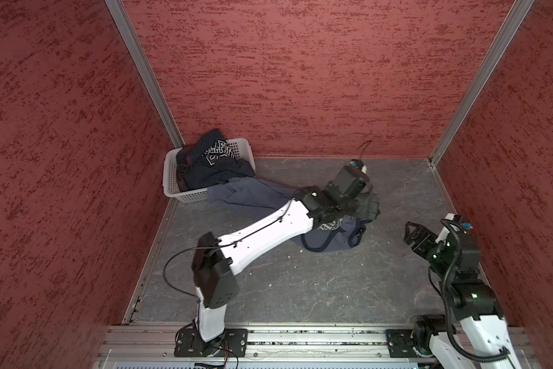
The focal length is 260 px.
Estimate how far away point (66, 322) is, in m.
0.627
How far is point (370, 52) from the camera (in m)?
0.891
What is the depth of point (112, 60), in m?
0.791
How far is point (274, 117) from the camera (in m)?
1.093
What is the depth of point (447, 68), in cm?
94.1
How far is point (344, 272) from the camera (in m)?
0.892
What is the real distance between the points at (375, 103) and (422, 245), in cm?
60.3
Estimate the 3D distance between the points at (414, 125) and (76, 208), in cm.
120.4
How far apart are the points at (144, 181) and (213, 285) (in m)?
0.668
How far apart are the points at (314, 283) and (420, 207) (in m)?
0.542
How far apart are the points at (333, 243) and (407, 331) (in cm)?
34.9
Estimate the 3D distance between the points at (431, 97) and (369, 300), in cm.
80.0
